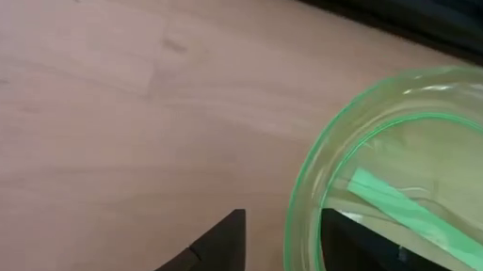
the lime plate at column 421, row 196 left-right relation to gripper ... Right
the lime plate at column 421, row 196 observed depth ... 133 millimetres
